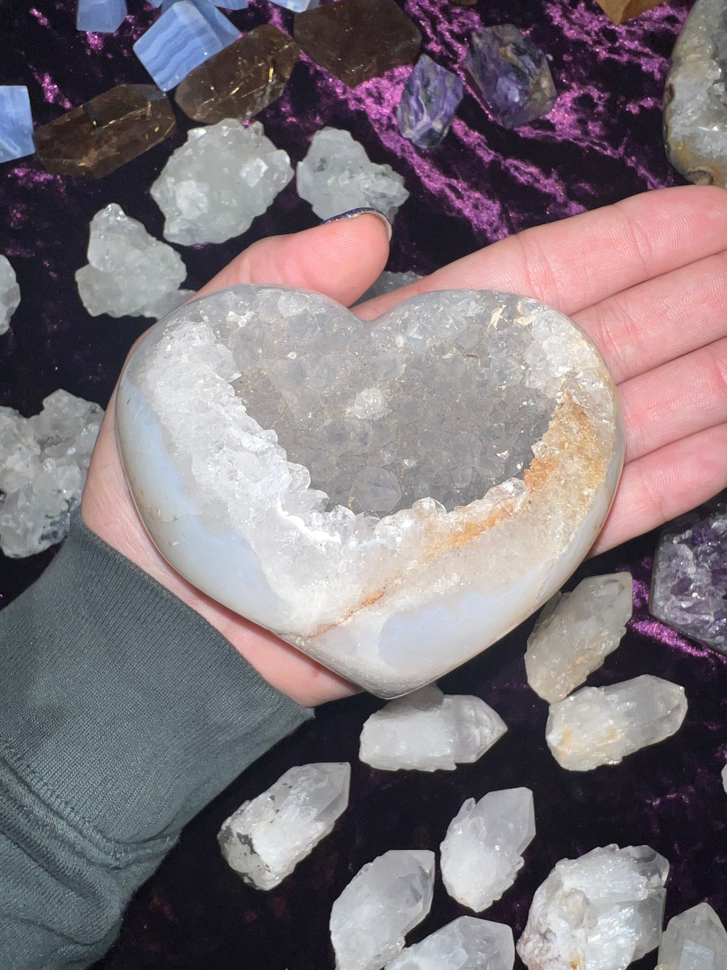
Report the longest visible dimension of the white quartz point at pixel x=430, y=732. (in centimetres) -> About 3.7 cm
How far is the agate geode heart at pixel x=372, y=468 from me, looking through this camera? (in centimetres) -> About 30.4 cm
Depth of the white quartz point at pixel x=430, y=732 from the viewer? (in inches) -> About 14.4 in
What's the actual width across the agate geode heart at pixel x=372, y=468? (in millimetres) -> About 105 mm
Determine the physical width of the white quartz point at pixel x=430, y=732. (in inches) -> About 0.8 in
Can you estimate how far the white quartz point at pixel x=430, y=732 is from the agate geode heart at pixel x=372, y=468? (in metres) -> About 0.091 m
